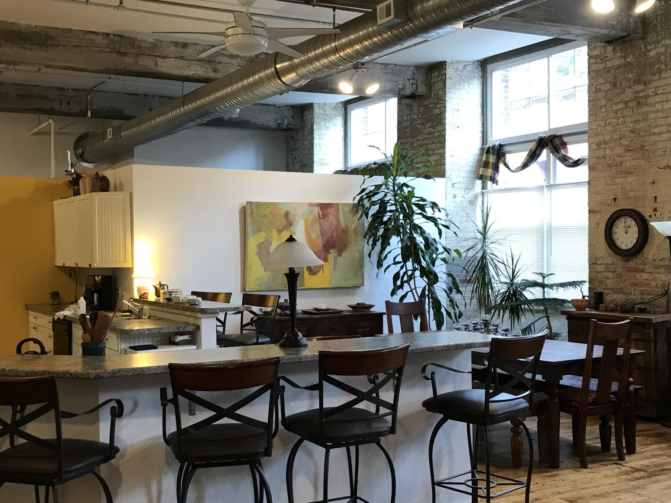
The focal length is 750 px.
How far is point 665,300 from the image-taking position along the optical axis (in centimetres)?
724

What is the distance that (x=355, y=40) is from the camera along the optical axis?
573cm

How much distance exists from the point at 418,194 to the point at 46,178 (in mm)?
5028

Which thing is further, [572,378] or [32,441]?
[572,378]

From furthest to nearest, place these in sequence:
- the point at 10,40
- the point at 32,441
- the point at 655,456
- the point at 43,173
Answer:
the point at 43,173 > the point at 10,40 > the point at 655,456 > the point at 32,441

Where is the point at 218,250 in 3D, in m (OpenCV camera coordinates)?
(-1.31, -0.01, 8.26)

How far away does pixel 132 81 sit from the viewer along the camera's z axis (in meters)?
10.3

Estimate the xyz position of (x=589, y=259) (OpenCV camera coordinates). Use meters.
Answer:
(2.62, 0.08, 8.01)

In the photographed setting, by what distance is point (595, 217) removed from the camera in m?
7.97

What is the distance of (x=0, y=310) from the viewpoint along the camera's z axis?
9403mm

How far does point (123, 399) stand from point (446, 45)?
6.70m

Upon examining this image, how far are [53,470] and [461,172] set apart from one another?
7669 mm

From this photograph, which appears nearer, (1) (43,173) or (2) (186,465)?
(2) (186,465)

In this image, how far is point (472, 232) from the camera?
10.0 m

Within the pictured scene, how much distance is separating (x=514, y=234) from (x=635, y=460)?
417 centimetres

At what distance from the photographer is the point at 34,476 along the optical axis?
296 centimetres

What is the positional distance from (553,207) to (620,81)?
1.86 meters

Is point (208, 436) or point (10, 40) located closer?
point (208, 436)

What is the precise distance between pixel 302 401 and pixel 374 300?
524 centimetres

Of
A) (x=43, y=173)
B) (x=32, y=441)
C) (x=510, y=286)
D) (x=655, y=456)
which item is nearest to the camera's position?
(x=32, y=441)

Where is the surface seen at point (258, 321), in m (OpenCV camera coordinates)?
(-0.81, 0.73, 7.81)

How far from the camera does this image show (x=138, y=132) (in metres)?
9.24

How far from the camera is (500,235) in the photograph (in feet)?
32.2
